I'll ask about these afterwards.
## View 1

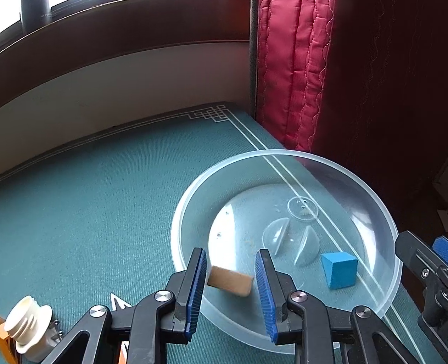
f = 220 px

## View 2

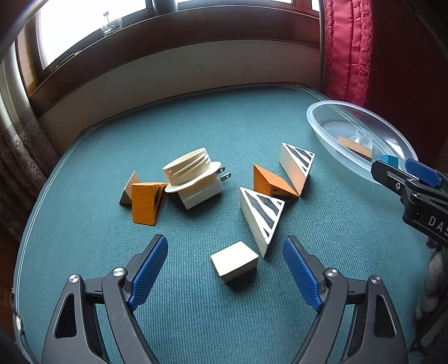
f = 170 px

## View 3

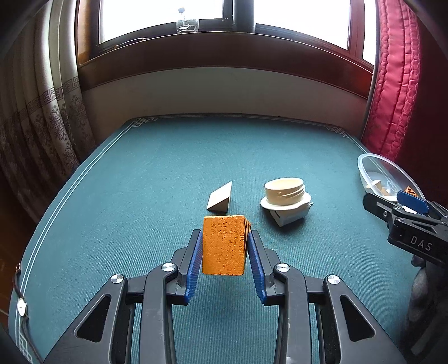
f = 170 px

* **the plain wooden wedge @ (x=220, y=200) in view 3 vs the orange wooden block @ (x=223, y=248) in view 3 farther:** The plain wooden wedge.
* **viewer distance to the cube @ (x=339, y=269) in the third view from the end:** 16.5 centimetres.
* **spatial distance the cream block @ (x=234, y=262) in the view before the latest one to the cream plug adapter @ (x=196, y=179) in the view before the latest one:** 8.4 centimetres.
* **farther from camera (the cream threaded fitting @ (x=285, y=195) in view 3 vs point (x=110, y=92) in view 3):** Point (x=110, y=92) in view 3.
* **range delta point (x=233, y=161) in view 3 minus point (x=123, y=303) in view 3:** 25.3 centimetres.
